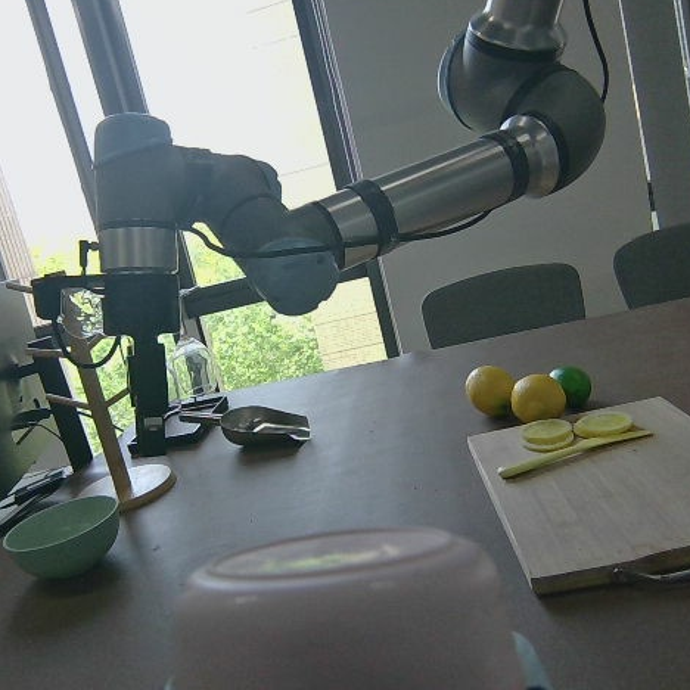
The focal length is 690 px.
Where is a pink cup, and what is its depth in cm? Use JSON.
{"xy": [342, 603], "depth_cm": 8.2}
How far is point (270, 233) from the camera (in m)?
0.672
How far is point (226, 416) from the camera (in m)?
1.128
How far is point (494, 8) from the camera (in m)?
0.768
